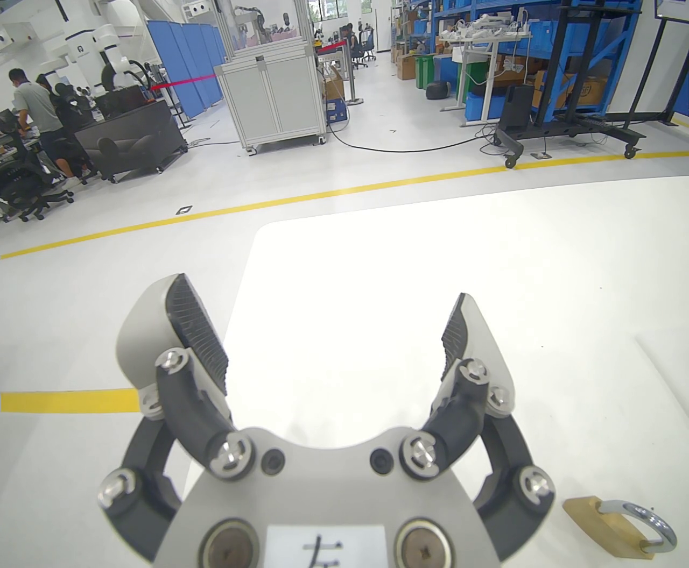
Estimate the true distance between the spot at (518, 96) and the spot at (330, 164). (in meters)
Between the spot at (518, 96) and the spot at (330, 164), the distance is 1.62 m.
If you stretched a string from the spot at (93, 169) straight to the spot at (167, 112), how long would it be? (in meters)
The spot at (93, 169) and the spot at (167, 112) are 1.65 m apart.
how far away is the spot at (403, 358) from the spot at (335, 273)
(in meters)
Measured point to point, the spot at (335, 273) and the spot at (403, 358) are 0.15 m apart.
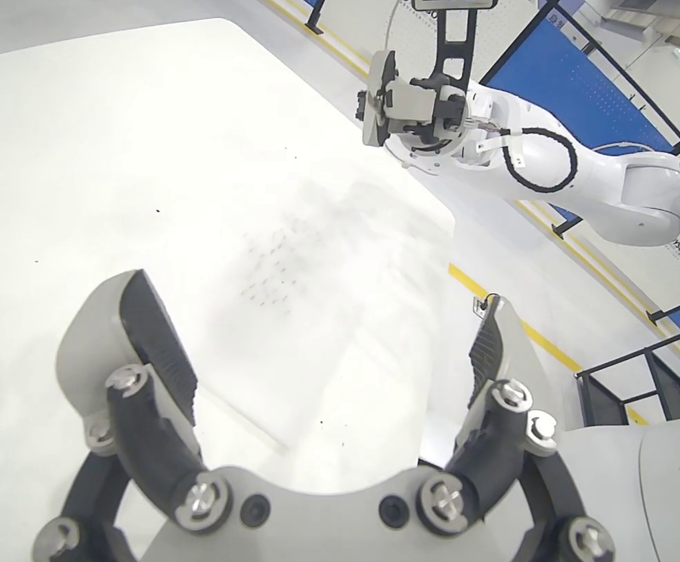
Estimate the true distance between the spot at (569, 451) and the spot at (360, 222). (in meters)
Between the spot at (569, 451) and the spot at (360, 222), the distance is 0.37 m.
If you stretched a string from the spot at (322, 234) straight to the spot at (358, 245), how long would it be? (in meters)
The spot at (322, 234) and the spot at (358, 245) are 0.06 m apart.
how far away is the spot at (567, 354) from the spot at (409, 226)
(in meters)
Measured point to point, the spot at (409, 226) and the spot at (567, 354) are 2.23 m apart.
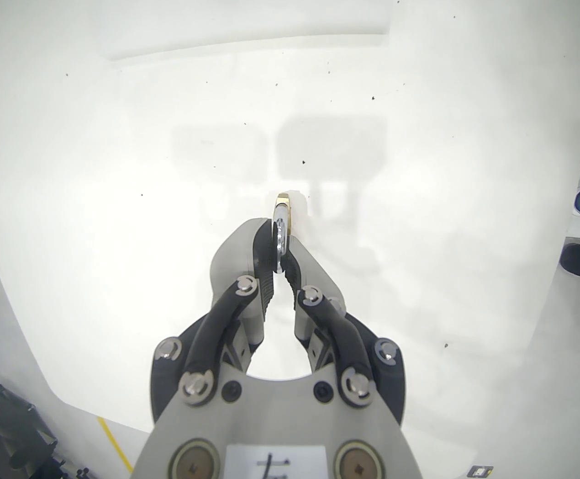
Estimate the true distance between the spot at (108, 231) and the white table at (133, 135). (in meters)
Between the spot at (108, 231) and the white table at (133, 135), the distance is 0.10 m.
If you stretched a string from the spot at (217, 27) straight to the spot at (366, 226), how long would it be? (in meters)
The spot at (217, 27) and the spot at (366, 226) are 0.17 m apart.
how far away is the spot at (100, 410) from the spot at (419, 399)
(in meters)
Measured point to point, the spot at (419, 399) and the spot at (100, 410) are 0.47 m apart.
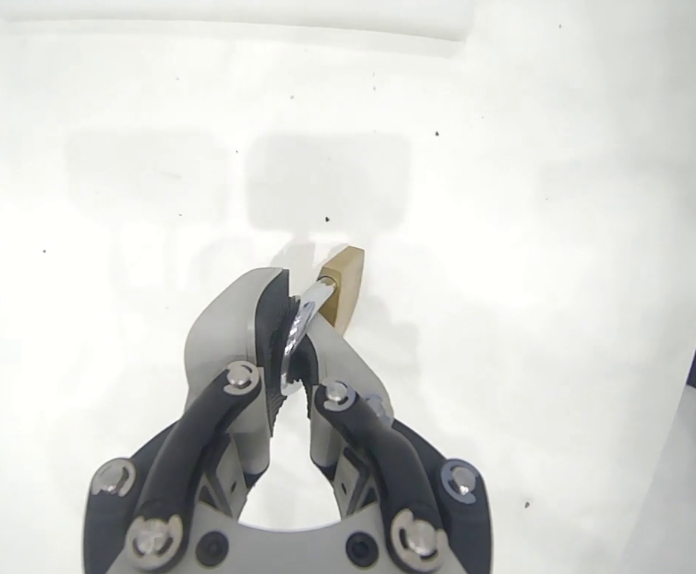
Estimate the true distance between the spot at (3, 75) and the spot at (39, 176). (in meters)
Between the spot at (3, 75) and the spot at (39, 176), the distance is 0.05 m.
If you stretched a string from the spot at (420, 466) straight to the spot at (451, 243), how long would it be? (in meters)
The spot at (420, 466) and the spot at (451, 243) are 0.12 m apart.
how far away is the spot at (342, 1) from the spot at (359, 333)
(in meters)
Measured point to point, the spot at (359, 333) and the spot at (342, 1) are 0.14 m apart.
